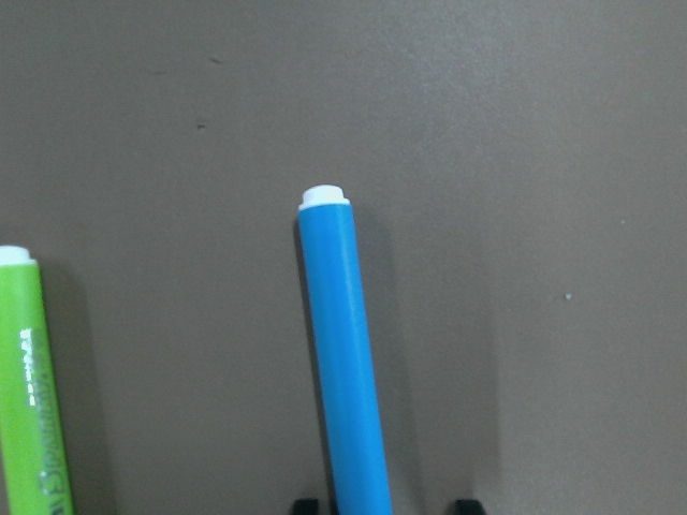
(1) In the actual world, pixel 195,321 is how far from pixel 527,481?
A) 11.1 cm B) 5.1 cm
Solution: A
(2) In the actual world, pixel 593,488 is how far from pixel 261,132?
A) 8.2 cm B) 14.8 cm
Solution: B
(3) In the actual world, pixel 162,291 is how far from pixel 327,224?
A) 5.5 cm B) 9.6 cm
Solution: A
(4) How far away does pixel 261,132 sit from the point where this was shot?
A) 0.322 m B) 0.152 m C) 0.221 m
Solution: B
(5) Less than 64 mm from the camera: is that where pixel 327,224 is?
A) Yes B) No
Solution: B
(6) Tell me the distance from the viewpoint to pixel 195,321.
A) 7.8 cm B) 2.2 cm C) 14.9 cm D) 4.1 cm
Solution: C
